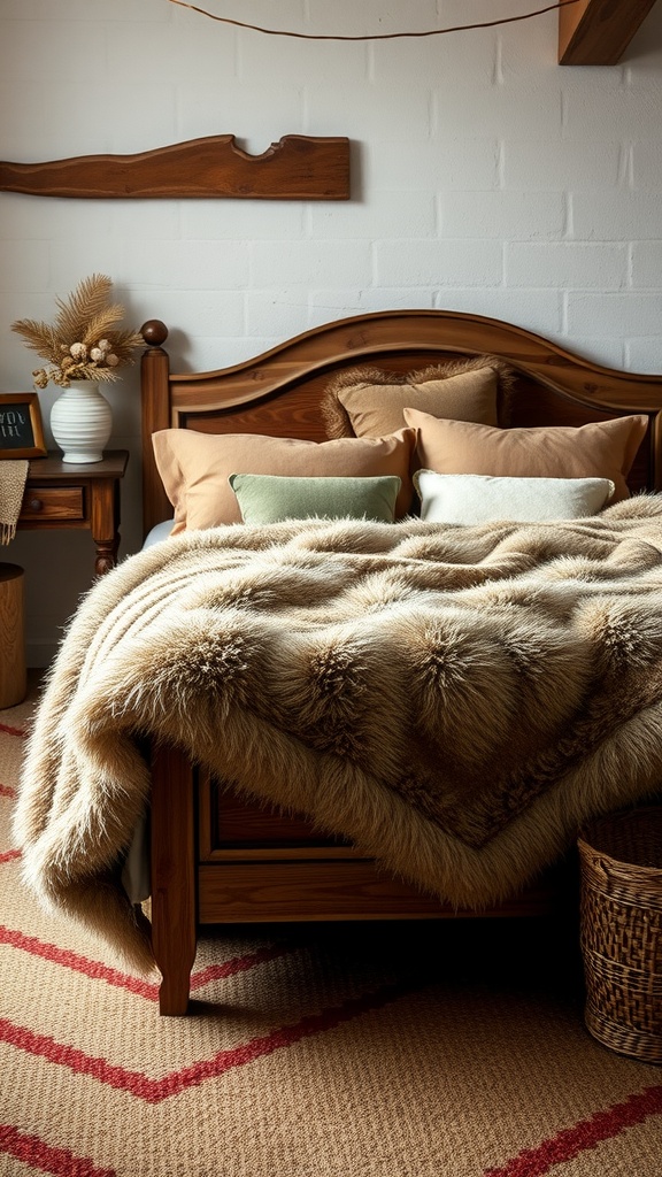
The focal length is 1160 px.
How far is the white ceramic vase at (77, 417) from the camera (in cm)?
330.1
